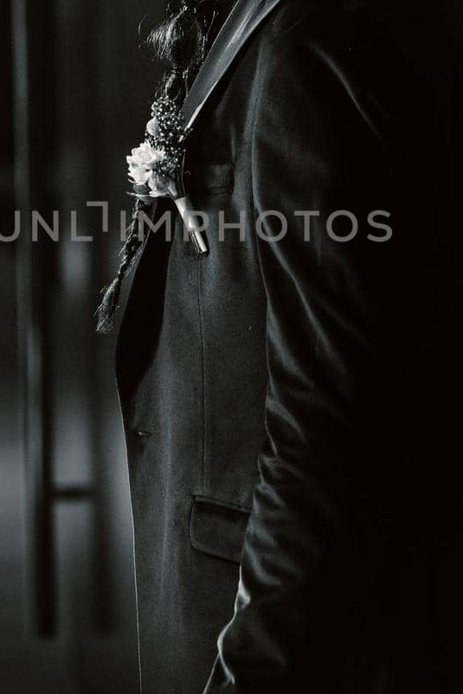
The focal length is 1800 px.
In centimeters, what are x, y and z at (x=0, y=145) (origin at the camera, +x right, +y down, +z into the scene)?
(-198, -172, 1529)

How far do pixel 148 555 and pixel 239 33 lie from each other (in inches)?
15.6

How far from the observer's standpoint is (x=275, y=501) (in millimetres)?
1141

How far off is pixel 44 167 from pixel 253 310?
2.27 metres

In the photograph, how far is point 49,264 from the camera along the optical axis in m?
3.54

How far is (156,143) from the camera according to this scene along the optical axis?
125 centimetres

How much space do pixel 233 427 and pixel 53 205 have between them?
10.3 feet

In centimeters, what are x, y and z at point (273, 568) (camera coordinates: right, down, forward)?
(3, 14, 114)

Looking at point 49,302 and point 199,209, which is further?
point 49,302

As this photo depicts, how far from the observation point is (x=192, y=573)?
128 centimetres

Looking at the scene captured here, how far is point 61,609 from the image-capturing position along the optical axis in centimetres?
446

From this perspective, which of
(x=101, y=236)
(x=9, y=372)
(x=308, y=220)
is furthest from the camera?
(x=9, y=372)

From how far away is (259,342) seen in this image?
1227 millimetres

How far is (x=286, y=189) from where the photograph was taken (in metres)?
1.13

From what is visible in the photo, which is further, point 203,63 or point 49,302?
point 49,302

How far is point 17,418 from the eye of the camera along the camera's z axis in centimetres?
636

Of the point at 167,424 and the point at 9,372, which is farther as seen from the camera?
the point at 9,372

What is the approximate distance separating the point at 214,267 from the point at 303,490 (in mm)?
189

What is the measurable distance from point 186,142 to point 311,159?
0.14 metres

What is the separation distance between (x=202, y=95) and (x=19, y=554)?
3677 millimetres

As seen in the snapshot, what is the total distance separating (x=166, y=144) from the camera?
124 centimetres

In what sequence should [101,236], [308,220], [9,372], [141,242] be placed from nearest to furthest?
[308,220]
[141,242]
[101,236]
[9,372]

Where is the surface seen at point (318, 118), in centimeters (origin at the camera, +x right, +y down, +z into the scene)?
(6, -14, 113)
